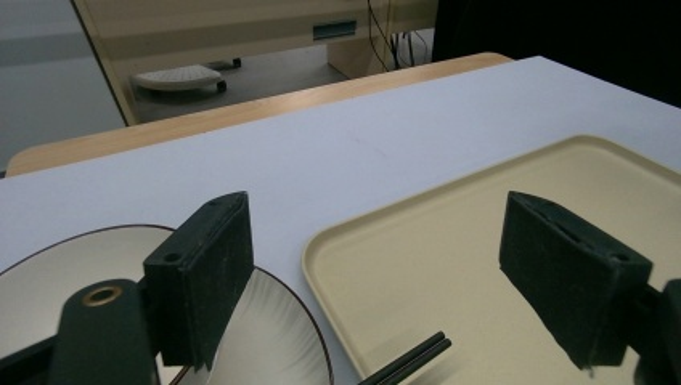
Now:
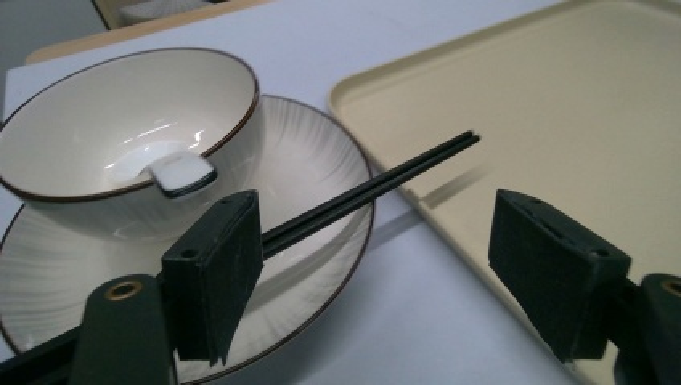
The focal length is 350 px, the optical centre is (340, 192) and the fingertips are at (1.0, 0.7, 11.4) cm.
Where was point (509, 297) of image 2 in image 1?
out of view
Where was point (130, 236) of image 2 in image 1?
out of view
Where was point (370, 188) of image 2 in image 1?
out of view
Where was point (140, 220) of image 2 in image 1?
out of view
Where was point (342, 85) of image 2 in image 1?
[320, 238]
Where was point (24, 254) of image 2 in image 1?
out of view
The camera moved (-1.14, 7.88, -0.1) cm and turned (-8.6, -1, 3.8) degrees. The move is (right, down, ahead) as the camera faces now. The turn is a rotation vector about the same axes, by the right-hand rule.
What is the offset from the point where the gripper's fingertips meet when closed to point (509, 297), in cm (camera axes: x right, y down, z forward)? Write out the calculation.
Match in image 1: out of view, so can't triangulate
Depth ≈ 16.2 cm
Right of the camera = (x − centre x) × depth / focal length = (509 − 340) × 16.2 / 350 = 7.8 cm
Down from the camera = (y − centre y) × depth / focal length = (297 − 192) × 16.2 / 350 = 4.9 cm
Offset = (right, down, depth) − fingertips = (7.8, 4.9, 16.2) − (1.0, 0.7, 11.4) = (6.8, 4.2, 4.8) cm
Between the fingers? no
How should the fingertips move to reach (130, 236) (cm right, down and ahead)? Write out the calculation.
Match in image 1: out of view, so can't triangulate
Depth ≈ 14.8 cm
Right of the camera = (x − centre x) × depth / focal length = (130 − 340) × 14.8 / 350 = -8.9 cm
Down from the camera = (y − centre y) × depth / focal length = (236 − 192) × 14.8 / 350 = 1.9 cm
Offset = (right, down, depth) − fingertips = (-8.9, 1.9, 14.8) − (1.0, 0.7, 11.4) = (-9.9, 1.2, 3.4) cm
Between the fingers? no
